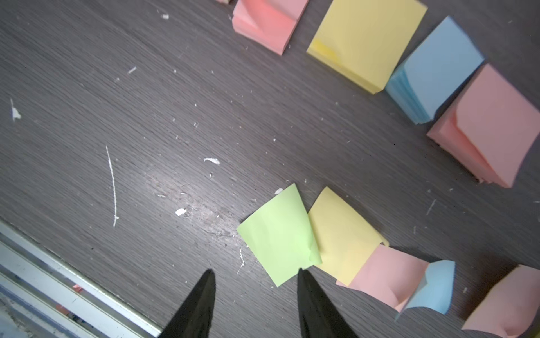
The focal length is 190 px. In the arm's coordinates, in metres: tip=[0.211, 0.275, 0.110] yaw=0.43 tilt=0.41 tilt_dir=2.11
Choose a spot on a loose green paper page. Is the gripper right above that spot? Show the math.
Loose green paper page: at (278, 233)
Spot straight below the gripper: (265, 218)
Error right in the picture ≈ 0.013 m
Error up in the picture ≈ -0.015 m
Picture right, in the arm's axes = (cos(yaw), sin(yaw)) = (cos(0.43), sin(0.43)) = (0.909, 0.417)
Picture up, in the arm's axes = (-sin(yaw), cos(yaw)) = (-0.417, 0.909)
Move = error right × picture right + error up × picture up = 0.013 × (0.909, 0.417) + (-0.015) × (-0.417, 0.909) = (0.018, -0.008) m
New position = tip + move = (0.211, 0.275) + (0.018, -0.008) = (0.229, 0.267) m
Length of the move = √(0.018² + (-0.008)²) = 0.01970 m
Lined up (within 0.02 m)? 0.01970 < 0.02, so yes
